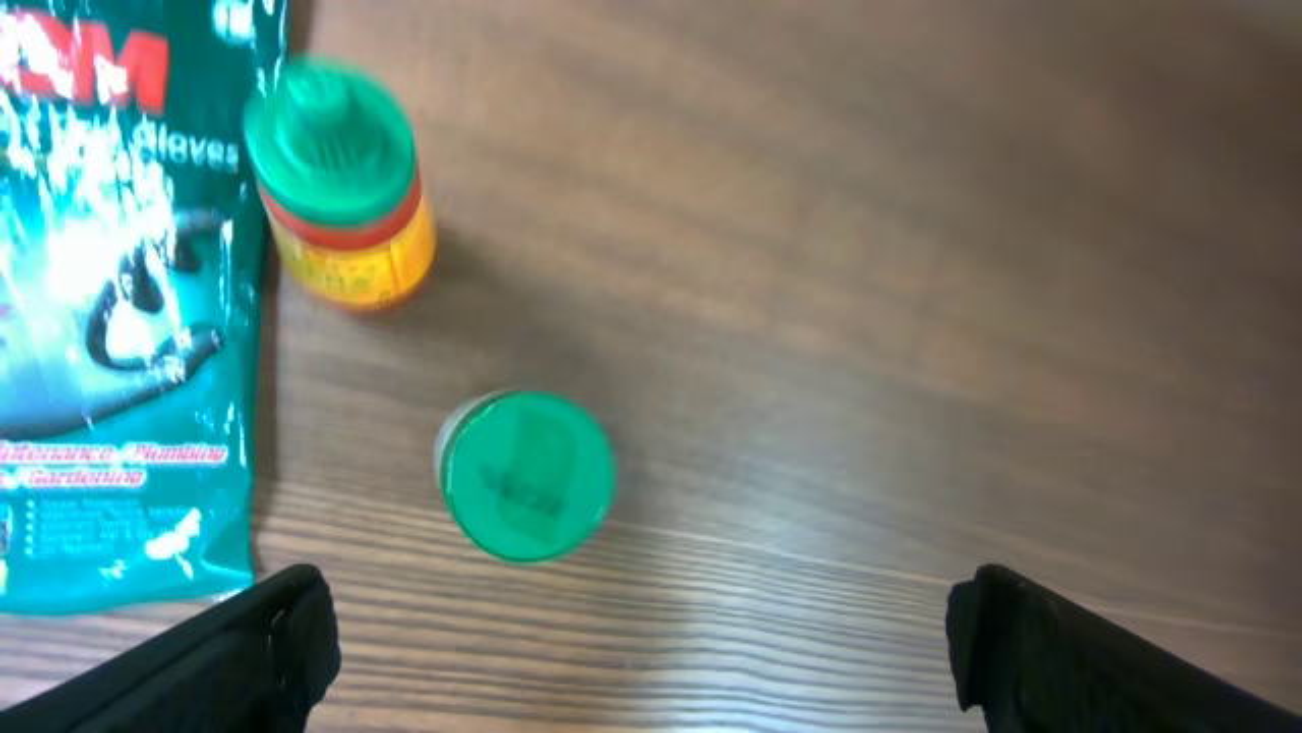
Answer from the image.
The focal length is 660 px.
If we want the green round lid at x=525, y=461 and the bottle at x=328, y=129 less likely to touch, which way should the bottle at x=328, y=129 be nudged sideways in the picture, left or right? left
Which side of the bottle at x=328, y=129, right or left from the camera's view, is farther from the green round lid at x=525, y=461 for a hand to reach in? left
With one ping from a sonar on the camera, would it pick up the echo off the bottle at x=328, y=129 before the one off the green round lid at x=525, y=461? yes
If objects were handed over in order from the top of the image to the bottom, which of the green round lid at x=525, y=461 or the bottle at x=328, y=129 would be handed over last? the green round lid
